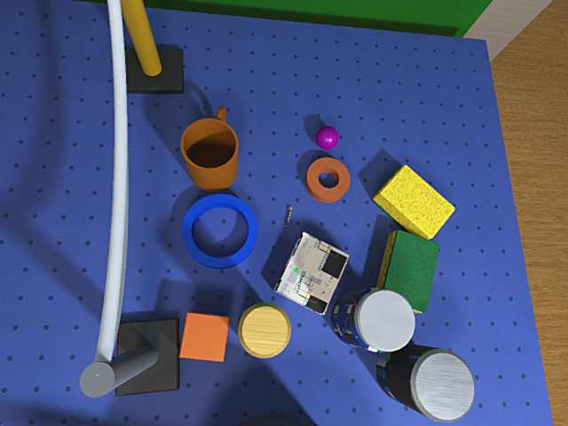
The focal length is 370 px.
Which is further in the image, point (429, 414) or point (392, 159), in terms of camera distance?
point (392, 159)

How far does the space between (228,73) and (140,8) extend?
0.561 ft

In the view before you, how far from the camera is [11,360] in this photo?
449 millimetres

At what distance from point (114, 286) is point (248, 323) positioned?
12.9 centimetres

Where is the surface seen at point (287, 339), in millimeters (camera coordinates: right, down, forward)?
(4, 126, 370)

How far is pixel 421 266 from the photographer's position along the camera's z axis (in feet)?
1.686

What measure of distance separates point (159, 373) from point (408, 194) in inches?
15.92

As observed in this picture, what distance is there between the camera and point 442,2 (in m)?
0.683

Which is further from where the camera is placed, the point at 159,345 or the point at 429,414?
the point at 159,345

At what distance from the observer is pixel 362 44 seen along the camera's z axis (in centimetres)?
63.9

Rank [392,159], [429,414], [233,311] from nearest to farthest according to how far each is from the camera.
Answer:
[429,414], [233,311], [392,159]

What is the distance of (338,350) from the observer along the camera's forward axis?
50.1cm

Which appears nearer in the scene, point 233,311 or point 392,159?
point 233,311

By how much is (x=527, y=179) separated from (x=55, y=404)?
186.5 centimetres

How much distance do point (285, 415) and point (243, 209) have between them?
269mm

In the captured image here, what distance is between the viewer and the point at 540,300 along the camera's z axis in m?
1.521

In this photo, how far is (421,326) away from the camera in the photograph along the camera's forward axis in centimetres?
52.4

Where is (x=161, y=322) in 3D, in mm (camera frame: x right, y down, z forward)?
(-153, 137, 468)

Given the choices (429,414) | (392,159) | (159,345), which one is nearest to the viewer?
(429,414)

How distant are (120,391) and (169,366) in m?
0.062

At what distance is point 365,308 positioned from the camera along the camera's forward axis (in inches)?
16.04

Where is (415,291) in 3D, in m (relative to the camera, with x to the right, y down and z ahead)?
(0.178, 0.106, 0.504)

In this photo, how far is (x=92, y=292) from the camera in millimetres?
481
